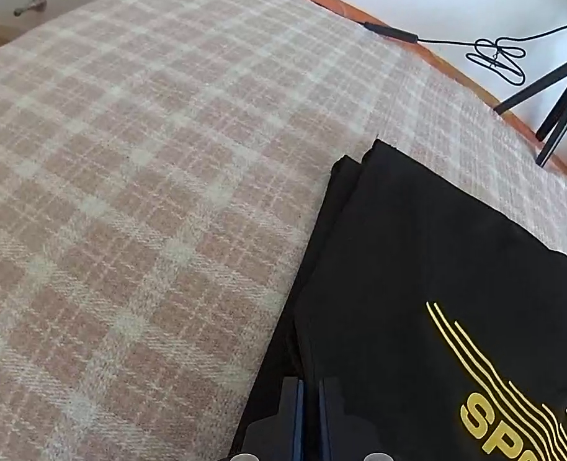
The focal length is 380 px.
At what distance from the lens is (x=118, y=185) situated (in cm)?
17.5

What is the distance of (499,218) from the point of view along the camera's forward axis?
0.24 meters

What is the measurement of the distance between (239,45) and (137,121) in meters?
0.13

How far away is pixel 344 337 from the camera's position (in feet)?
0.52

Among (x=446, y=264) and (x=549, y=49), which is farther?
(x=549, y=49)

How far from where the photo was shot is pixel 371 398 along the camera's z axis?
14.6cm

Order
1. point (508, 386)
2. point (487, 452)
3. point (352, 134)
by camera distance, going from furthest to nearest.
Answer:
point (352, 134), point (508, 386), point (487, 452)

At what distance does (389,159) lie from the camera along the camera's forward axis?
0.23m

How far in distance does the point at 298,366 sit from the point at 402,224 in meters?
0.10

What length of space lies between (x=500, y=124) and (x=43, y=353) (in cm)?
50.0

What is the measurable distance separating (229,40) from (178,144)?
0.463ft

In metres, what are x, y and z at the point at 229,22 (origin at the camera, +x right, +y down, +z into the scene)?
(-0.052, -0.192, 0.312)

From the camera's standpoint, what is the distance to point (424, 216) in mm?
213

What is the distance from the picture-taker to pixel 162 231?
16.9 cm

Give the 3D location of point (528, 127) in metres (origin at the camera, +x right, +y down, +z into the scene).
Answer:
(0.378, -0.178, 0.499)

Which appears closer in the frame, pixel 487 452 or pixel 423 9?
pixel 487 452

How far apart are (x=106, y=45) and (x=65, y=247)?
0.18 metres

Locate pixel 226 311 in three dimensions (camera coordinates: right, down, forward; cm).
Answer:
(-2.4, 3.3, 15.6)

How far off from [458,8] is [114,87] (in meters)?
0.46

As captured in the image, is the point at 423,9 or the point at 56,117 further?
the point at 423,9

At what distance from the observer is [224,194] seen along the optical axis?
192 millimetres

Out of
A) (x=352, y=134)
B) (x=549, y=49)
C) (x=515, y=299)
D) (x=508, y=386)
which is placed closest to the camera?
(x=508, y=386)

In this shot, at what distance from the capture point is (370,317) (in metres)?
0.17
